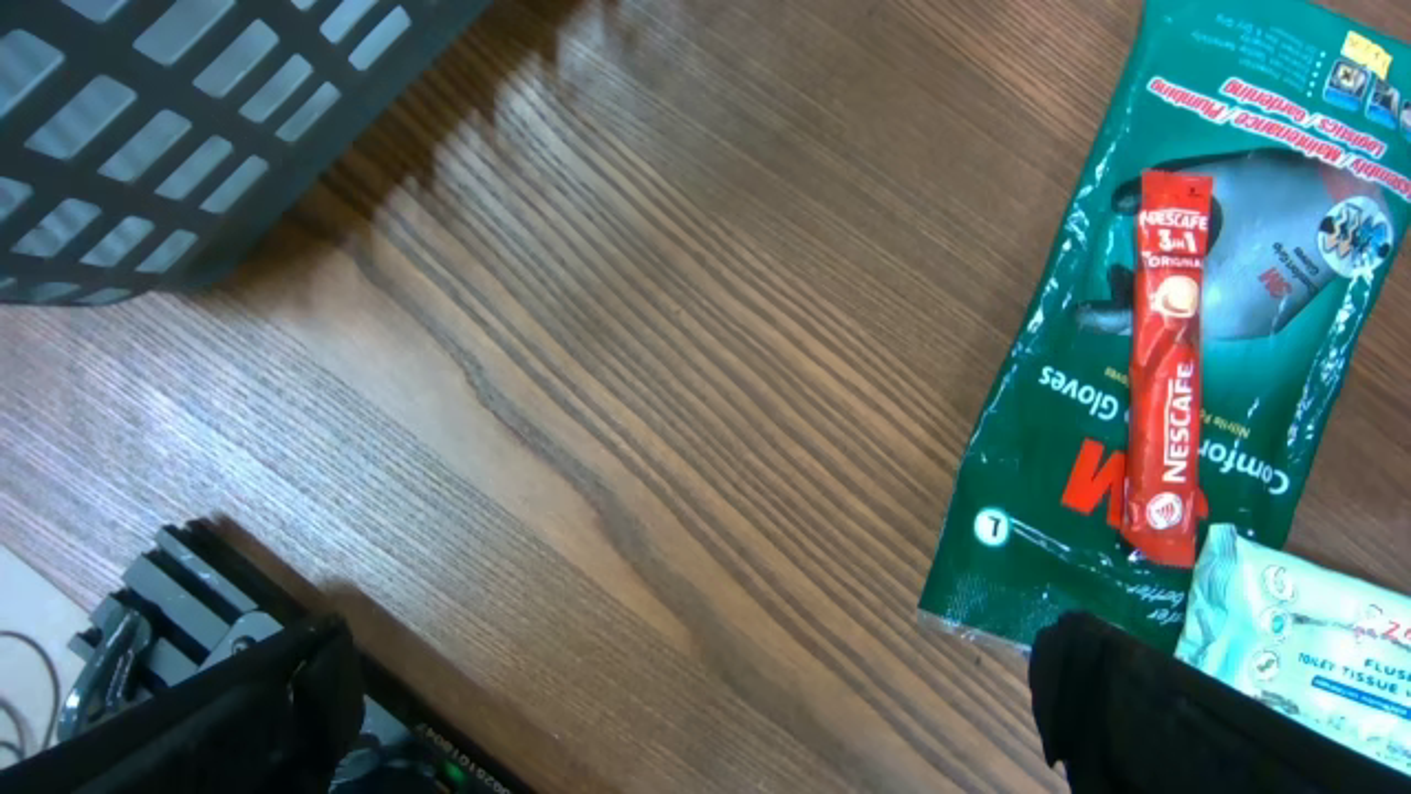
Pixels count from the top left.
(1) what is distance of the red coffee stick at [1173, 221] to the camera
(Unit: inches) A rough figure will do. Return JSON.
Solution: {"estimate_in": 11}
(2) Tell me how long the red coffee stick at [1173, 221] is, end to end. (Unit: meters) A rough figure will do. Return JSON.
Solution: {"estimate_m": 0.15}
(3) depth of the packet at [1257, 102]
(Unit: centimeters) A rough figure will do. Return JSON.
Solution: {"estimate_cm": 29}
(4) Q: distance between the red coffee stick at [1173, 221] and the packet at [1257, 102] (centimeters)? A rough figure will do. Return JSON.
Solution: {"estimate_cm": 6}
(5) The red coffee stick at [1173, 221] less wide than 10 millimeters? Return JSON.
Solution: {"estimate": false}
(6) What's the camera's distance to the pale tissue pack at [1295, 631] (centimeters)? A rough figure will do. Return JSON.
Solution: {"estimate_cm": 27}
